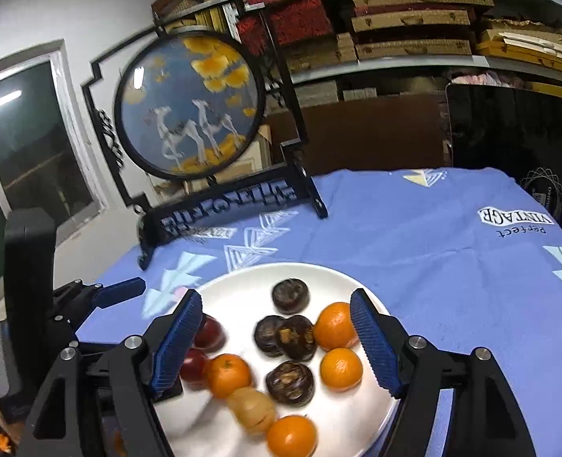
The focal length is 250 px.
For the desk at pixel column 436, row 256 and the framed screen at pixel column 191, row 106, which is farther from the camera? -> The framed screen
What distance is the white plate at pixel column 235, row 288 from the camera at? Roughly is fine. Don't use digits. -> Two hundred ninety-nine millimetres
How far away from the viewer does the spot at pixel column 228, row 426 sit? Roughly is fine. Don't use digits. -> One hundred sixty-two millimetres
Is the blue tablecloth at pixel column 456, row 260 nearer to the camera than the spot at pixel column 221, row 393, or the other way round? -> The spot at pixel column 221, row 393
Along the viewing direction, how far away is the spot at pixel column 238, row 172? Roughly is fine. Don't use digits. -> One thousand three hundred thirty-four millimetres
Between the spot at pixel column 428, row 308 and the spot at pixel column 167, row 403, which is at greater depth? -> The spot at pixel column 428, row 308
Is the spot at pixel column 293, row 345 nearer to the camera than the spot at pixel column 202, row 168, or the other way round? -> The spot at pixel column 293, row 345
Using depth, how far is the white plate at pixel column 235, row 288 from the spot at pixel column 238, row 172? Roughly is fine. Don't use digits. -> One thousand one hundred seventeen millimetres
